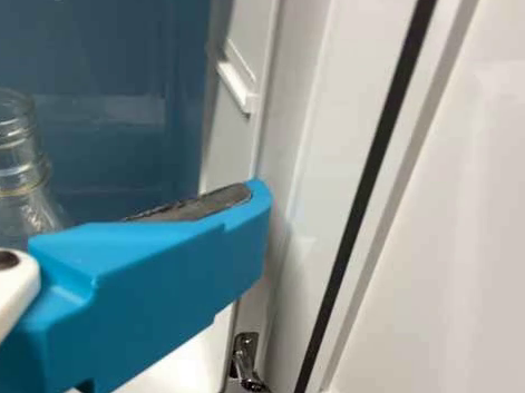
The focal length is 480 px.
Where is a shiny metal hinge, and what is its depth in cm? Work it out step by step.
Pixel: (246, 341)
Edge pixels: (243, 333), (251, 392)
Span in pixels = √((251 − 243)² + (392 − 333)²) = 60 px
Actual span ≈ 2.8 cm
Distance from the camera = focal length × actual span ÷ span in pixels = 480 × 2.8 ÷ 60 = 22.4 cm
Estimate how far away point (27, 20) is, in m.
0.313
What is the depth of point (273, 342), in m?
0.214
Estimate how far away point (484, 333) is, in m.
0.134
